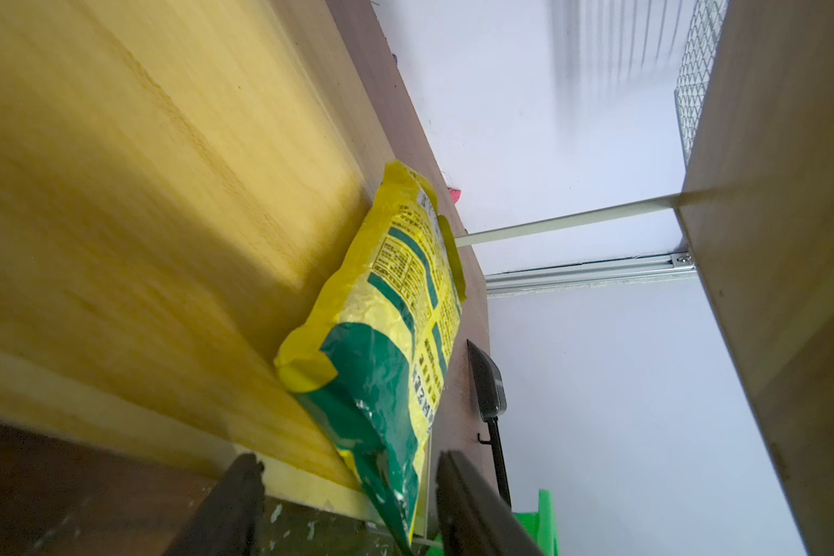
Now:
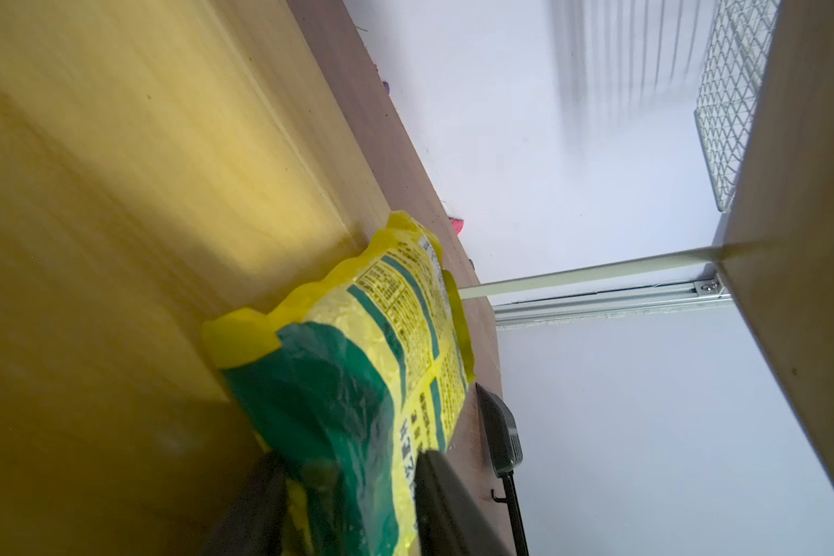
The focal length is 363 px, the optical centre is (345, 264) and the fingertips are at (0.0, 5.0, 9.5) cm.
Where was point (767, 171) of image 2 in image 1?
[706, 139]
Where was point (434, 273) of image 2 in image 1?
[432, 227]
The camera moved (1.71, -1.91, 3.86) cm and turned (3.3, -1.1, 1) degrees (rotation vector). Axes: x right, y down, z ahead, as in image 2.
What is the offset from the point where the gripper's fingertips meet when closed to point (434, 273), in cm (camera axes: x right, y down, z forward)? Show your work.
Same point in image 1: (432, 227)
Lens distortion: small, but non-square pixels can throw off triangulation
Depth ≈ 16.2 cm
Right of the camera = (x − centre x) × depth / focal length = (434 − 345) × 16.2 / 363 = 4.0 cm
Down from the camera = (y − centre y) × depth / focal length = (273 − 264) × 16.2 / 363 = 0.4 cm
Offset = (right, down, depth) − fingertips = (4.0, 0.4, 16.2) − (0.0, 5.0, 9.5) = (4.0, -4.6, 6.7) cm
Would the fingertips close on that exact spot? no
